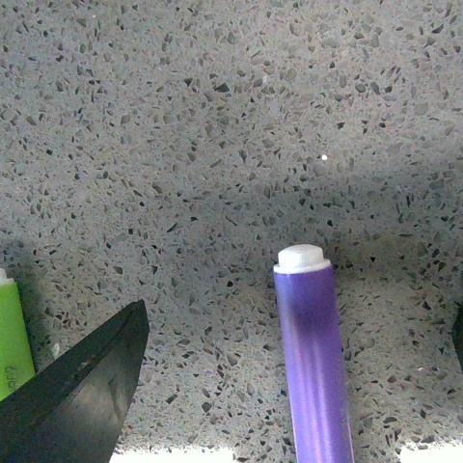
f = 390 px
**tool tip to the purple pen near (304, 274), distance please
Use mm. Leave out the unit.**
13

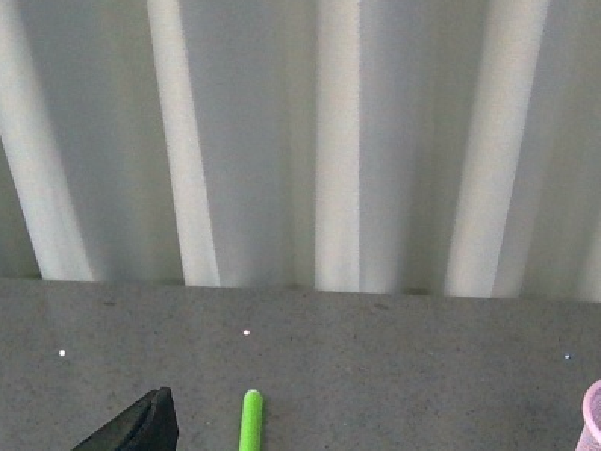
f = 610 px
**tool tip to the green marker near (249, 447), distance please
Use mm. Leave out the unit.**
373

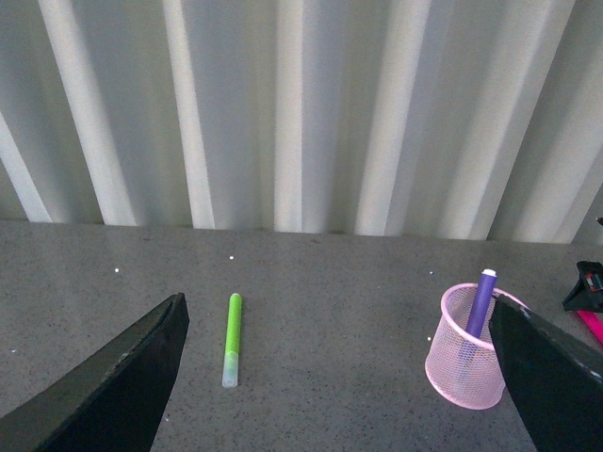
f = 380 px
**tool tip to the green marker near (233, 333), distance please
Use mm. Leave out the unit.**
369

